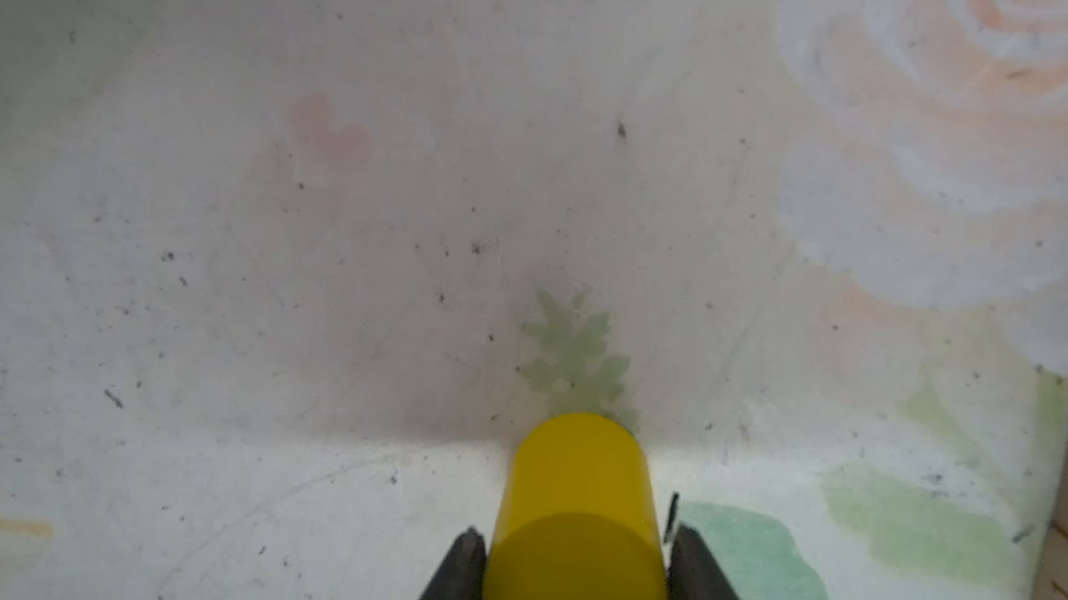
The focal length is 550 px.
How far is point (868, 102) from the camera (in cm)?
10.2
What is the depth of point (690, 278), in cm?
10.9
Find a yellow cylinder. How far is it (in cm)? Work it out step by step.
Position in the image: (574, 571)
Edge pixels: (489, 554), (658, 538)
Size in pixels = sqrt((658 - 489)**2 + (554 - 538)**2) = 170 px
True size ~ 2.7 cm
Depth = focal length * true size / size in pixels = 550 * 2.7 / 170 = 8.7 cm
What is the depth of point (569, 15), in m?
0.10
